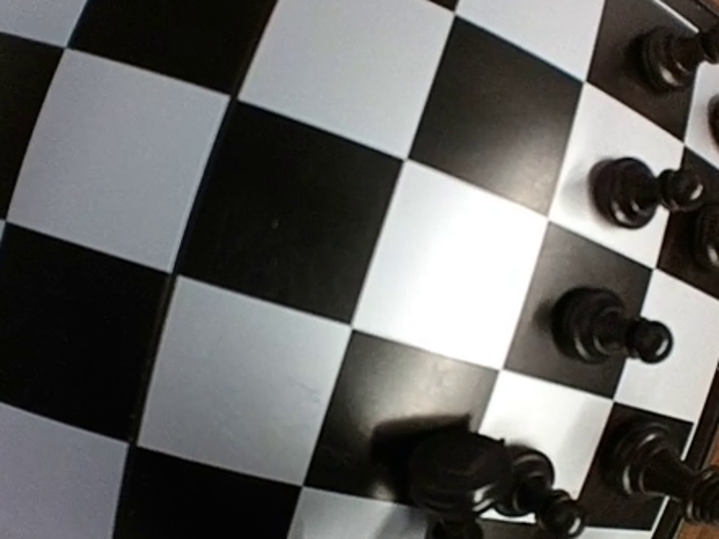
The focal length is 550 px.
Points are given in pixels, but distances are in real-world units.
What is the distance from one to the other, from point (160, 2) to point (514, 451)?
11.1 centimetres

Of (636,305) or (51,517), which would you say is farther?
(636,305)

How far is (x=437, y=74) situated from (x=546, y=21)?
2.9 centimetres

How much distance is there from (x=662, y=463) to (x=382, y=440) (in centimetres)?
6.3

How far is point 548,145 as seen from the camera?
10.4cm

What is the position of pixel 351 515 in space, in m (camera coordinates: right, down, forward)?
(-0.002, 0.048, 0.099)

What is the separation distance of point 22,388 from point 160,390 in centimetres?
2.6

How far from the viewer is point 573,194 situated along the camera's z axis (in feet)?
0.348

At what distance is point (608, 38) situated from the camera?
106 mm

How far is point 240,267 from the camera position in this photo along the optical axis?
9.2 cm

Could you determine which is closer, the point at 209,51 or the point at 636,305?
the point at 209,51

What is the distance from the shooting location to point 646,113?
0.110 meters

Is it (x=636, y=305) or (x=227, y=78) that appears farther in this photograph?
(x=636, y=305)

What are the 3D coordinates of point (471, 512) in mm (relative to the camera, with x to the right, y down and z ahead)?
(19, 42, 88)

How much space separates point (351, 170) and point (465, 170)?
0.071ft

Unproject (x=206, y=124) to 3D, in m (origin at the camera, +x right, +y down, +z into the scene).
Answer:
(-0.026, -0.025, 0.089)

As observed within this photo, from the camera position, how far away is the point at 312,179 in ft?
0.308

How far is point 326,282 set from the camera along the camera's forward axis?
3.77 inches

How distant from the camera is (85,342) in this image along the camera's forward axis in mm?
87

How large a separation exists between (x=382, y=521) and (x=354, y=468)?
1.4 centimetres

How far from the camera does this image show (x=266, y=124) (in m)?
0.092
